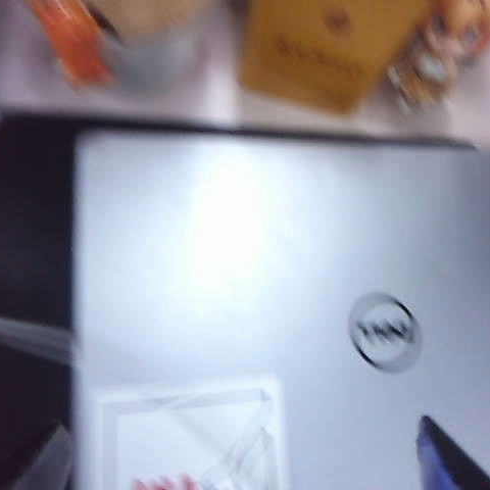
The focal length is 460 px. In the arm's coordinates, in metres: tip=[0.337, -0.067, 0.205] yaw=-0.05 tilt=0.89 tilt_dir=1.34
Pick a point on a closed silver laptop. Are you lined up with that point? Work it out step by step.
Closed silver laptop: pixel (315, 265)
Spot straight below the gripper: (211, 408)
Error right in the picture: about 0.053 m
Error up in the picture: about 0.077 m
Picture right, in the arm's axes = (cos(yaw), sin(yaw)) = (cos(-0.05), sin(-0.05)) = (0.999, -0.050)
Picture up, in the arm's axes = (-sin(yaw), cos(yaw)) = (0.050, 0.999)
Move = error right * picture right + error up * picture up = 0.053 * (0.999, -0.050) + 0.077 * (0.050, 0.999) = (0.057, 0.074) m
Target = tip + move = (0.337, -0.067) + (0.057, 0.074) = (0.394, 0.007) m
Length of the move = sqrt(0.057^2 + 0.074^2) = 0.093 m
Lined up (within 0.02 m)? 0.093 >= 0.02, so no
